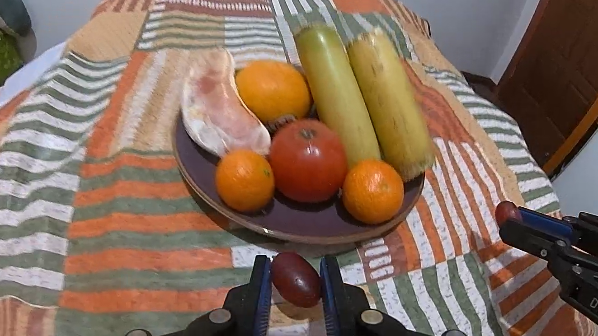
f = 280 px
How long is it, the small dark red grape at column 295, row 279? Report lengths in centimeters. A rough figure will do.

3

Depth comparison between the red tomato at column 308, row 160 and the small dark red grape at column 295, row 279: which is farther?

red tomato

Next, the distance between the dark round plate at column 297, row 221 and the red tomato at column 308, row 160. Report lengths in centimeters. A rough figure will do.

4

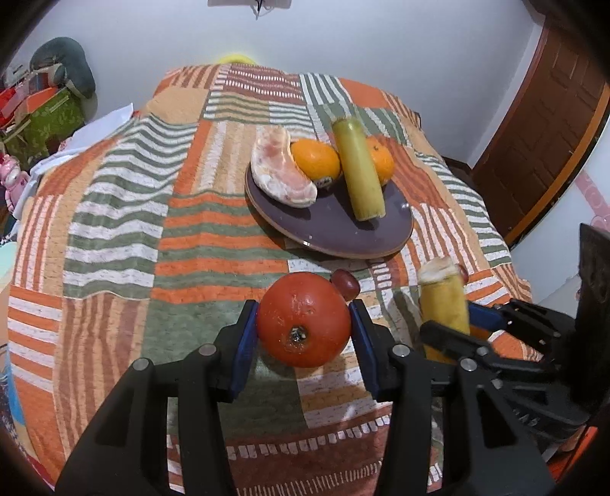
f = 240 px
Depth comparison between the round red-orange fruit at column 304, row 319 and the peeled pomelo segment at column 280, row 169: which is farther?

peeled pomelo segment

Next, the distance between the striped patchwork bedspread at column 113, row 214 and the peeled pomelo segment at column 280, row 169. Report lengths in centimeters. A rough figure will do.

18

